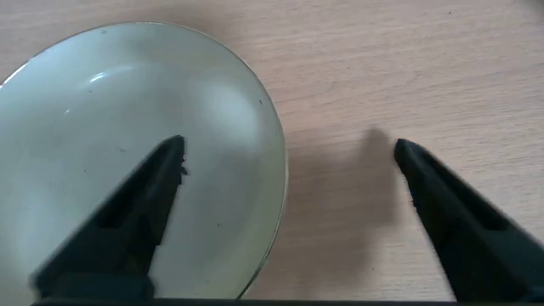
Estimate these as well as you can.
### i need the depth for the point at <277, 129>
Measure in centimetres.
~13.6 centimetres

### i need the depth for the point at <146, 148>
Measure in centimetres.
~15.3 centimetres

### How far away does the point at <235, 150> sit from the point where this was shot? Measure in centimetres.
~14.7 centimetres

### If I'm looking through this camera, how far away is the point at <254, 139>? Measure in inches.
~5.7 inches

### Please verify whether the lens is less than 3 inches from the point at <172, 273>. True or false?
false

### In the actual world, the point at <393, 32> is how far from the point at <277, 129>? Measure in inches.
~4.1 inches

